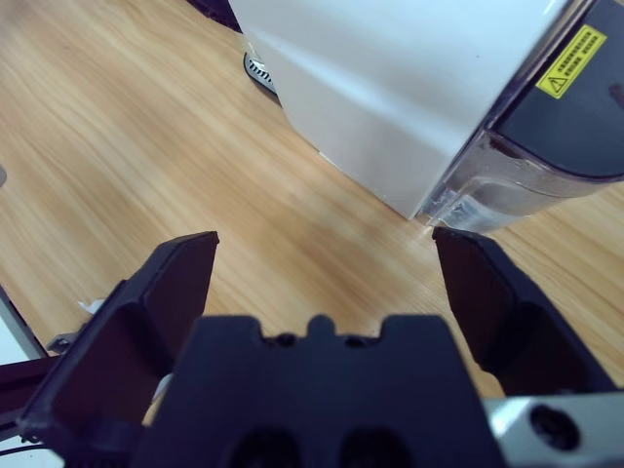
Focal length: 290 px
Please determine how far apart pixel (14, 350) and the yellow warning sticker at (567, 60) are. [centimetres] 57.6 cm.
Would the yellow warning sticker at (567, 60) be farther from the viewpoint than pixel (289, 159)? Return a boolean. False
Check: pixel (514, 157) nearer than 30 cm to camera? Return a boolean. True
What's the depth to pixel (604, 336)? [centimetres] 26.0 cm.
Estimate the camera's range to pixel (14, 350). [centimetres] 33.9 cm.
